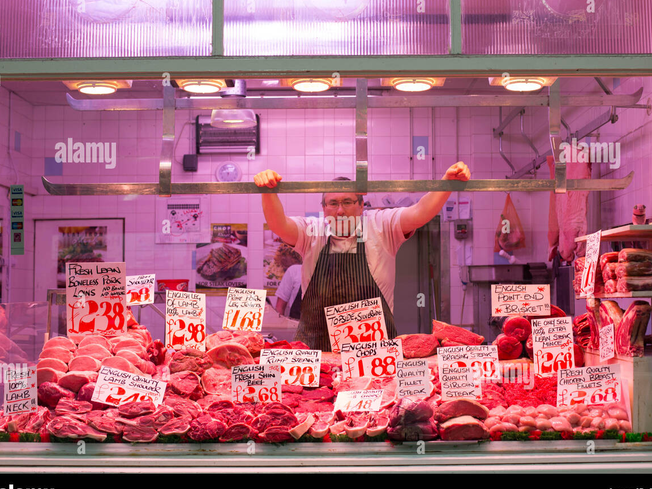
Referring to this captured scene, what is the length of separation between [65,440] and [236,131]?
7.31 ft

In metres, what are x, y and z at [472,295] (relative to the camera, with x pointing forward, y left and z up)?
(3.49, -0.91, -0.32)

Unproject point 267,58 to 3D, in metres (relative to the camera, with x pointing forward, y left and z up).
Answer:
(2.88, 0.30, 0.95)

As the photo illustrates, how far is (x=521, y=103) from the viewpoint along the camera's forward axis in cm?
334

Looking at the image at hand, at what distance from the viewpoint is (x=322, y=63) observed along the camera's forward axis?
114 inches

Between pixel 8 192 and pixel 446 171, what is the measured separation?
241 cm

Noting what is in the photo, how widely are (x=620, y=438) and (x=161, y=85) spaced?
10.0 feet

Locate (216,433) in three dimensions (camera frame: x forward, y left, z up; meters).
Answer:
(2.77, 0.54, -0.93)

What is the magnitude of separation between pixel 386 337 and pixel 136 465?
1598 millimetres

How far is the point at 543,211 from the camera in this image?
140 inches

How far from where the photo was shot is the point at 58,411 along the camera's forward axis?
2.88m

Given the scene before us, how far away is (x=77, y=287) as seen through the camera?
3316 mm

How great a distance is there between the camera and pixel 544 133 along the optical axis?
332cm

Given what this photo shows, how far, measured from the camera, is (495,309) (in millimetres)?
3447

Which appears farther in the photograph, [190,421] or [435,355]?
[435,355]

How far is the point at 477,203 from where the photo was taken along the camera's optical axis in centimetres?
359

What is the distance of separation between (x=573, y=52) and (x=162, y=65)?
210 cm

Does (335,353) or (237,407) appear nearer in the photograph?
(237,407)

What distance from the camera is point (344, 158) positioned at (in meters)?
3.86

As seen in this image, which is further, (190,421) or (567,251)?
(567,251)

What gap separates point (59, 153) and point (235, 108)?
105cm
